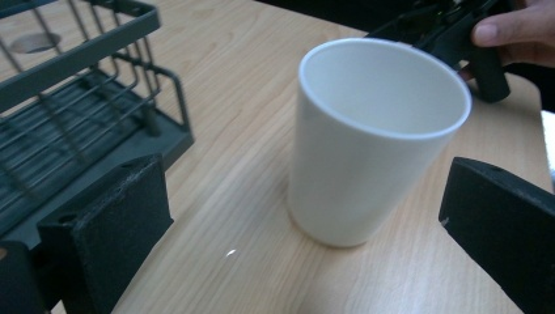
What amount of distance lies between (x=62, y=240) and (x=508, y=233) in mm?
99

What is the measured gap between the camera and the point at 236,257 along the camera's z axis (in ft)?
0.56

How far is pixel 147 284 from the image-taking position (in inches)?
6.24

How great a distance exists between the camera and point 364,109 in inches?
6.65

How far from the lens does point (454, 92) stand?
0.408 feet

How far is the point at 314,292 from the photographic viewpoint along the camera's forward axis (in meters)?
0.16

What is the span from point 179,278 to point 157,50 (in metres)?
0.26

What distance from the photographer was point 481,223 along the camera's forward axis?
0.245ft

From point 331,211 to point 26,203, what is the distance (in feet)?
0.57

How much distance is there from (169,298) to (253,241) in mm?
56

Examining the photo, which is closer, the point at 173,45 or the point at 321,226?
the point at 321,226

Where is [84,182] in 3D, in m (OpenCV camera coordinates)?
(-0.122, 0.016, 0.178)

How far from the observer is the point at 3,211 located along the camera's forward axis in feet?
0.52

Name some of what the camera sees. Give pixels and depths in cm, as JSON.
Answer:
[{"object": "cup", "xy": [373, 143], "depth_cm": 10.6}]

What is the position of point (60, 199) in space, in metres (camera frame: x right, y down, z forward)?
(-0.130, 0.025, 0.170)

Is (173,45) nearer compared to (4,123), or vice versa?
(4,123)

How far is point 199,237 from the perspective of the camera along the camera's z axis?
0.585ft
